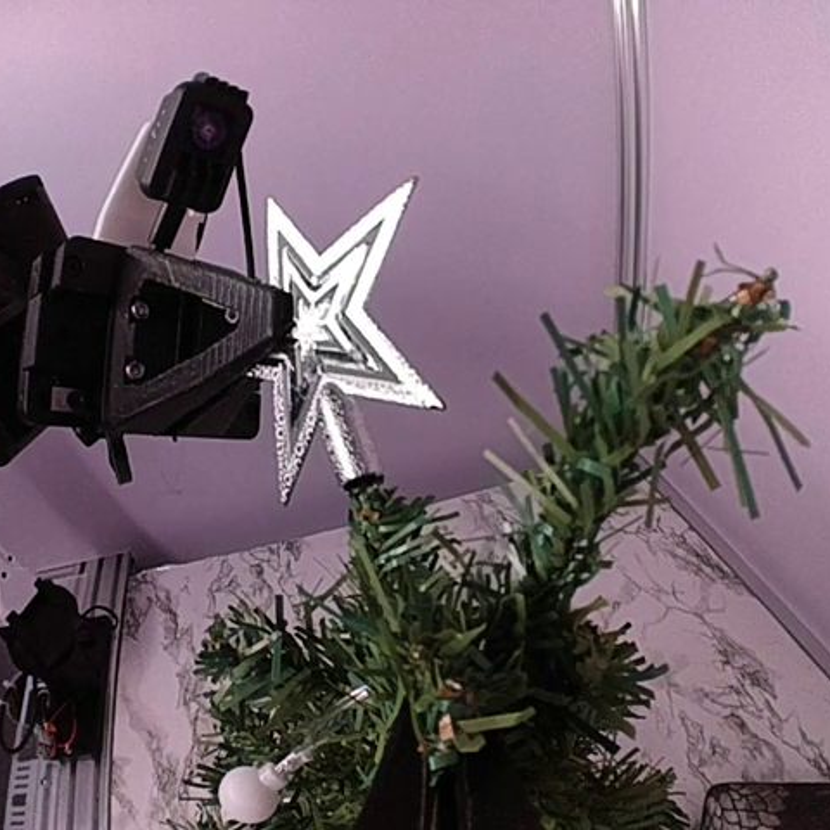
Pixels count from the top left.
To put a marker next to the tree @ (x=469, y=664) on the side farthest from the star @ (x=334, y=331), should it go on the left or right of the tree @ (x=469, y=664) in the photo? right
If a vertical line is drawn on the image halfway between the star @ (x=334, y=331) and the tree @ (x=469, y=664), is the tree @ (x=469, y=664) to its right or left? right
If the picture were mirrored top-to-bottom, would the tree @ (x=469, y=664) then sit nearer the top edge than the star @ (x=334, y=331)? yes
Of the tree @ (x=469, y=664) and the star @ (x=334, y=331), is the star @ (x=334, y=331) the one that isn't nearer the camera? yes
